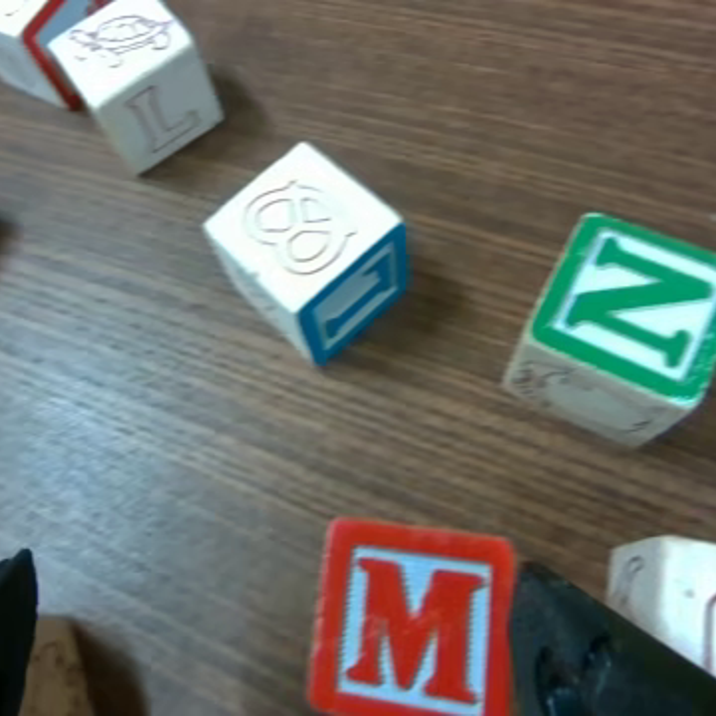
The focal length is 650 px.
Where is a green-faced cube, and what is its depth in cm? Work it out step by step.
Location: (633, 319)
Endpoints: (586, 426), (669, 236)
Size in pixels = √((669 − 586)² + (426 − 236)²) = 207 px
Physical size ≈ 3.9 cm
Depth = focal length × physical size ÷ size in pixels = 650 × 3.9 ÷ 207 = 12.2 cm
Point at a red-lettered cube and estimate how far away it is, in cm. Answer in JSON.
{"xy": [408, 659], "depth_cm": 9.9}
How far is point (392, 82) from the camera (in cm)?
17.9
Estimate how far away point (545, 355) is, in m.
0.116
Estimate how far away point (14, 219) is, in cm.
18.7
